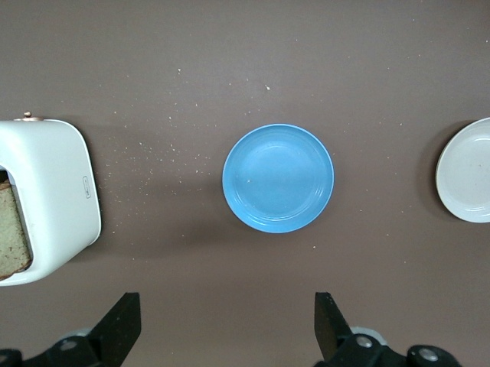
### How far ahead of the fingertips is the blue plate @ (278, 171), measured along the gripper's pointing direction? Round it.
approximately 15 in

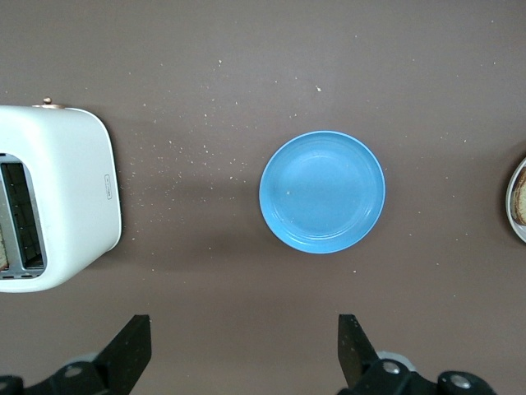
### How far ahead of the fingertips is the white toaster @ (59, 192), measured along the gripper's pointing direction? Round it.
approximately 8 in

